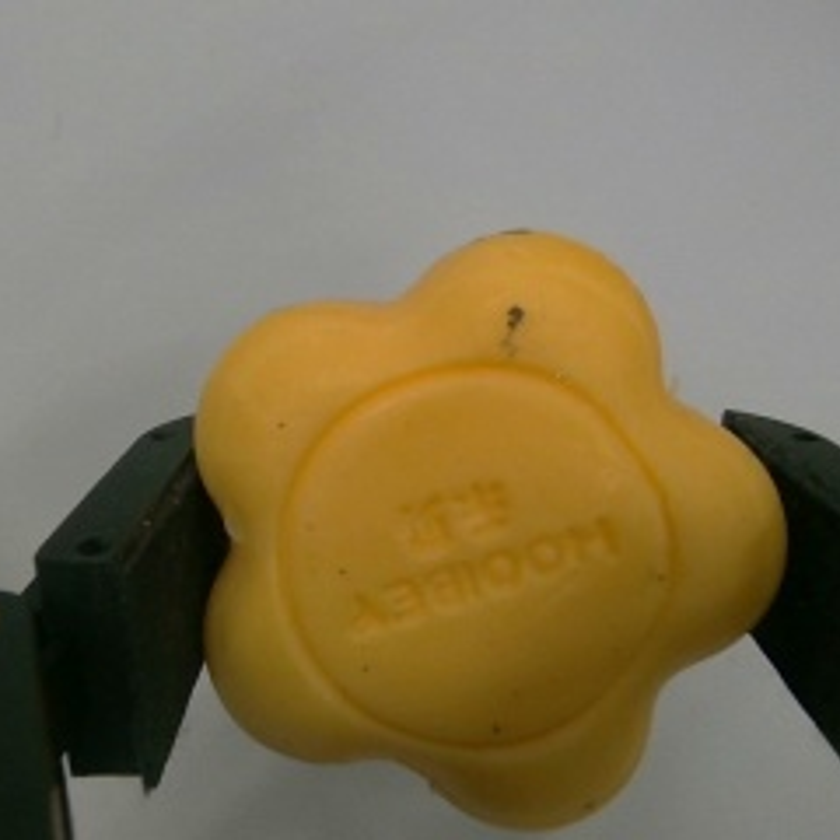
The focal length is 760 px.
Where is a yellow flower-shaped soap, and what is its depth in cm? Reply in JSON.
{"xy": [509, 523], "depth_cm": 6.8}
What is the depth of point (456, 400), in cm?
6.6
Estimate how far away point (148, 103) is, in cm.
20.3
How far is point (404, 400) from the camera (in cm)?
6.6
